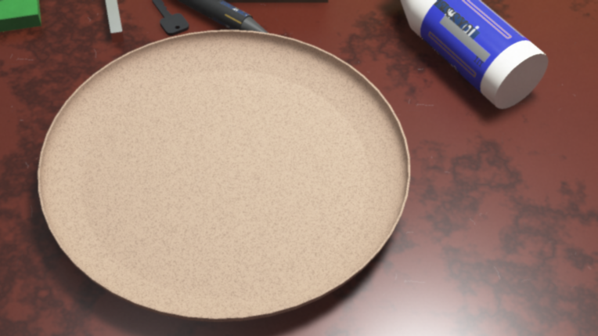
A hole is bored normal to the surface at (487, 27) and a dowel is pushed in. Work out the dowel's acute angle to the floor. 80°.
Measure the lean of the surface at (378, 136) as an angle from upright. 67°.
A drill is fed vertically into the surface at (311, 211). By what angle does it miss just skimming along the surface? 90°.
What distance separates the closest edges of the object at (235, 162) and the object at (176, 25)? 2.9 centimetres.
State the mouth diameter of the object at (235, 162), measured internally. 24.4 centimetres.
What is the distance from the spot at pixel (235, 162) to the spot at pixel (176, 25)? 14.9 centimetres.
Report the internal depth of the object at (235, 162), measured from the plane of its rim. 1.8 centimetres.
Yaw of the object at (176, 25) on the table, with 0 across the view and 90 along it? 59°.
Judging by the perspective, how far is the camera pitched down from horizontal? 51°.
